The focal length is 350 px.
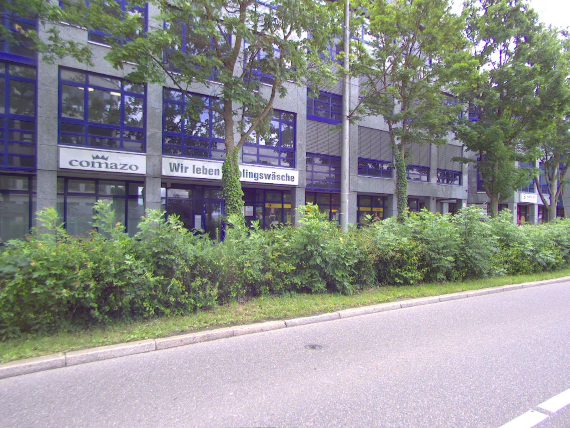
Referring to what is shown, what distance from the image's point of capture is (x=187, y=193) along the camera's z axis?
1755 centimetres

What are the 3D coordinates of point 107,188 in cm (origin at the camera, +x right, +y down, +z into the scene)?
(-827, -113, 1590)

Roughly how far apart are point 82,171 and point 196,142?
4.71m

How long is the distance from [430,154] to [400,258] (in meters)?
18.9

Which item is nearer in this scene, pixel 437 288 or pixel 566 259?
pixel 437 288

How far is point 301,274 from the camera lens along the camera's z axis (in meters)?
6.48

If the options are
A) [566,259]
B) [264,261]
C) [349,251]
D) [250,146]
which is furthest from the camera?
[250,146]

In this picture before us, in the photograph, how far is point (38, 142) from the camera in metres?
12.0

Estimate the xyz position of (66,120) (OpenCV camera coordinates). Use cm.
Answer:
(-811, -334, 1259)

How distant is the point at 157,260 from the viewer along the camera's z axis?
4972 mm

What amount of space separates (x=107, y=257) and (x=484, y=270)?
957 centimetres

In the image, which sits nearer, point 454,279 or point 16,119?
point 454,279

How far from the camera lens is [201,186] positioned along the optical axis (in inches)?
713

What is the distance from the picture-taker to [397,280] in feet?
26.3

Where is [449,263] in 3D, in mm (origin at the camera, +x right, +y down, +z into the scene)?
(4035, 1180, 8883)

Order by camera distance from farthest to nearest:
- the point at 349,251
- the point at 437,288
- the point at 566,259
the point at 566,259 → the point at 437,288 → the point at 349,251

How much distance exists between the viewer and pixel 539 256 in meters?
10.9

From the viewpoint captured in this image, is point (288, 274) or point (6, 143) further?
point (6, 143)

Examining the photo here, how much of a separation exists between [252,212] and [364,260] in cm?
1303

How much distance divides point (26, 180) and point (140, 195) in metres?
4.51

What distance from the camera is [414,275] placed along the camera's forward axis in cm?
795

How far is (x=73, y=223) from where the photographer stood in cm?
1516

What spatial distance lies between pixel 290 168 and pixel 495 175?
11398 mm
